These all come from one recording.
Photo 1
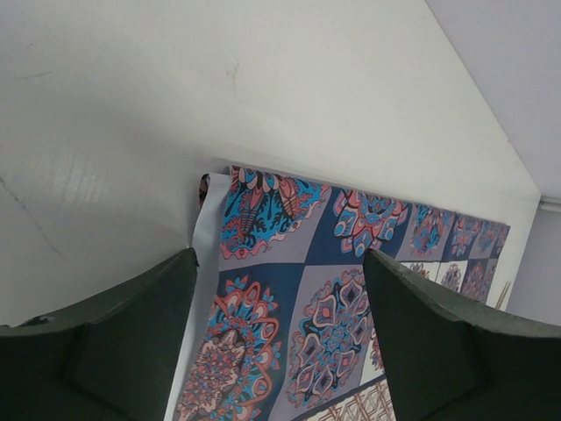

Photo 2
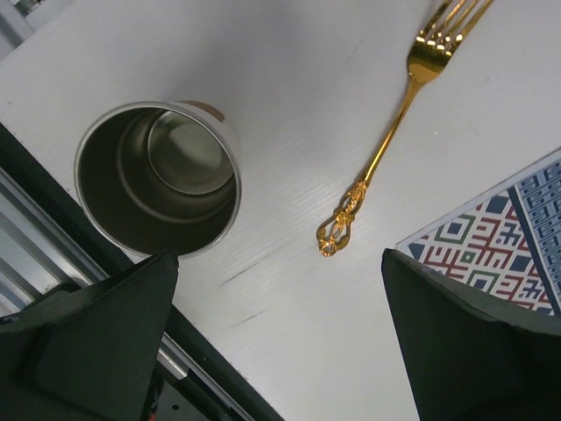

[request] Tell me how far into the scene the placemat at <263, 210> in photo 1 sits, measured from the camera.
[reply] 174 millimeters
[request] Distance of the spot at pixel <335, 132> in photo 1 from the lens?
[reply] 202 millimeters
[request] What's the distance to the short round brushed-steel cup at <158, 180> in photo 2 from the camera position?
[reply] 239 millimeters
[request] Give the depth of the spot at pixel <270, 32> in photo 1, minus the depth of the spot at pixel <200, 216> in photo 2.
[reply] -64 millimeters
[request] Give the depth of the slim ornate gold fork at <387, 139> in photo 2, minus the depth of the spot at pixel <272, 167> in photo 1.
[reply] 63 millimeters
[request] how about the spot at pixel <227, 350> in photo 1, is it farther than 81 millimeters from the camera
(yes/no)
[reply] yes
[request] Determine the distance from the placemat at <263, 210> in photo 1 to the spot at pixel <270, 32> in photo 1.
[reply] 83 millimeters
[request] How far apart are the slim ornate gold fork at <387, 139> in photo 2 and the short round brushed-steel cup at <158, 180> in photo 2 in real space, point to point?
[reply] 161 millimeters
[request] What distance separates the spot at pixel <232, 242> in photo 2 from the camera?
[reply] 267 millimeters
